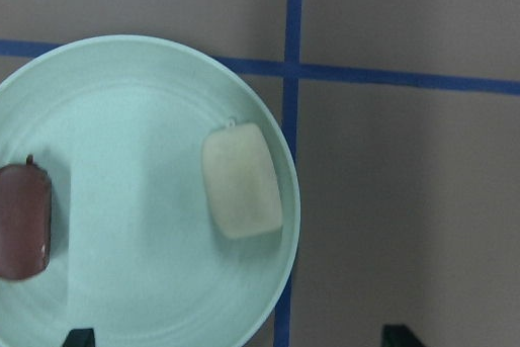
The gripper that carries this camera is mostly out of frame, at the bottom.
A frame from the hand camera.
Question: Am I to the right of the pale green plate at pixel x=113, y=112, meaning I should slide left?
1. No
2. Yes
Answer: 2

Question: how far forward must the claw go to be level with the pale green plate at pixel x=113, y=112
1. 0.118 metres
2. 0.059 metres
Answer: 1

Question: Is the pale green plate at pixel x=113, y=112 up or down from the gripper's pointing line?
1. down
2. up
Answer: 2

